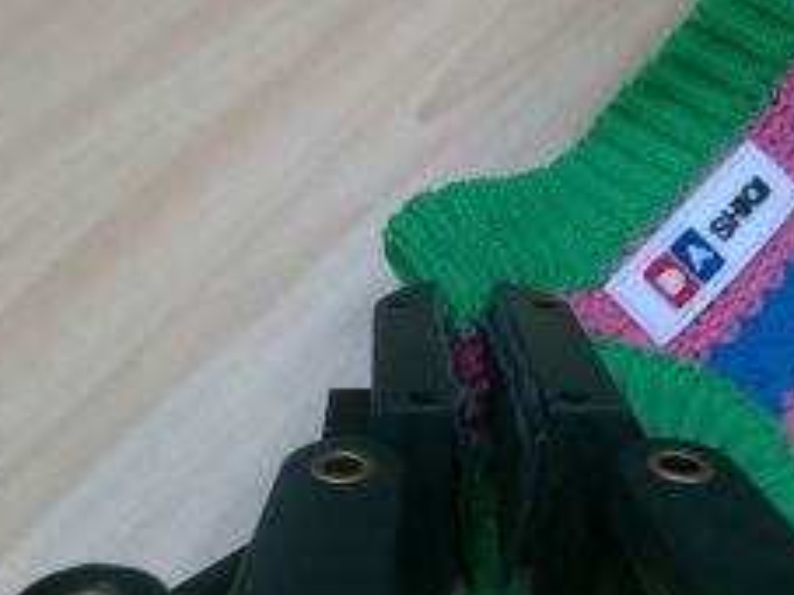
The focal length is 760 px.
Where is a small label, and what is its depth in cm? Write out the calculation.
Pixel: (683, 264)
Edge pixels: (675, 212), (737, 274)
Span in pixels = sqrt((737 - 675)**2 + (274 - 212)**2) = 88 px
Actual span ~ 1.7 cm
Depth = focal length * actual span / span in pixels = 760 * 1.7 / 88 = 14.7 cm
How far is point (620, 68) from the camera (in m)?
0.18
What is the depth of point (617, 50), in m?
0.18
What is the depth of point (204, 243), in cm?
17.1
